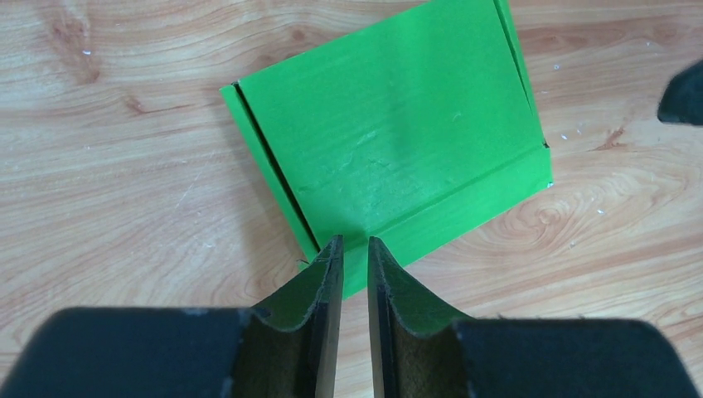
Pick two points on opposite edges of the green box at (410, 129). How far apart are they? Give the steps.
Actual size ≈ 12.7 cm
Edges: (276, 196), (526, 72)
Size in pixels = √((526 − 276)² + (196 − 72)²) = 279 px
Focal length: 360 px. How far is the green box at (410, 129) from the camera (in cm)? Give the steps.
Depth = focal length × actual size ÷ size in pixels = 360 × 12.7 ÷ 279 = 16.4 cm
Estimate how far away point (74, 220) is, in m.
0.15
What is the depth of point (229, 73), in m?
0.16
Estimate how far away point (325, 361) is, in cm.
7.1
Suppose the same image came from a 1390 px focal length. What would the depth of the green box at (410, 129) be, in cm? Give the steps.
Depth = focal length × actual size ÷ size in pixels = 1390 × 12.7 ÷ 279 = 63.3 cm
